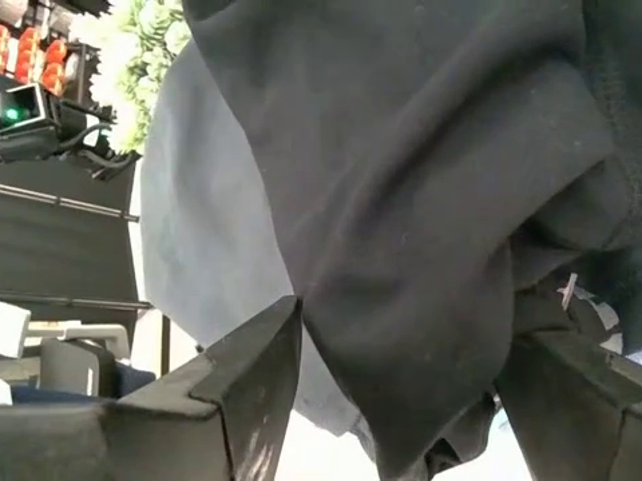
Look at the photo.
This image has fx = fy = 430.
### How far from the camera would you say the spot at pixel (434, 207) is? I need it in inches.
Approx. 4 inches

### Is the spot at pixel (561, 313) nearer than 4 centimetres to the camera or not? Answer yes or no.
No

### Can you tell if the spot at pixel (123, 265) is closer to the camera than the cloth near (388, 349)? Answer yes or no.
No

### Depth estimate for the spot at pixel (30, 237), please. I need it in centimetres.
Approx. 194 centimetres

